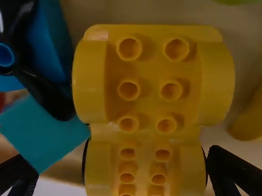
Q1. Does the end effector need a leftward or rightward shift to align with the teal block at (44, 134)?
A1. The teal block at (44, 134)? left.

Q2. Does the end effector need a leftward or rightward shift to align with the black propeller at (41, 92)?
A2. The black propeller at (41, 92)? left.

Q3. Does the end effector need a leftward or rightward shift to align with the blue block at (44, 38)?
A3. The blue block at (44, 38)? left.

